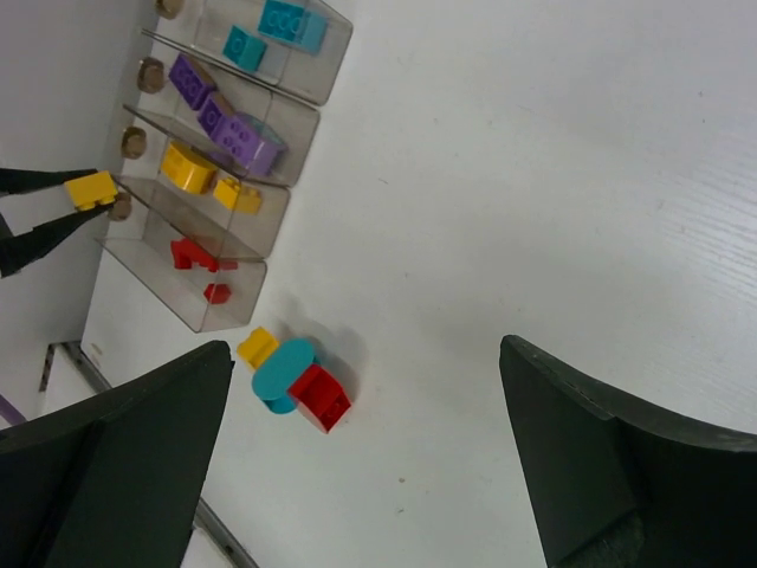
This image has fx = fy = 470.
To reach the yellow brick at (92,189), the square teal brick at (243,47) would have to move horizontally in the image, toward the left.
Sliding the yellow brick at (92,189) over to the square teal brick at (243,47) would move it in the image in this vertical direction: up.
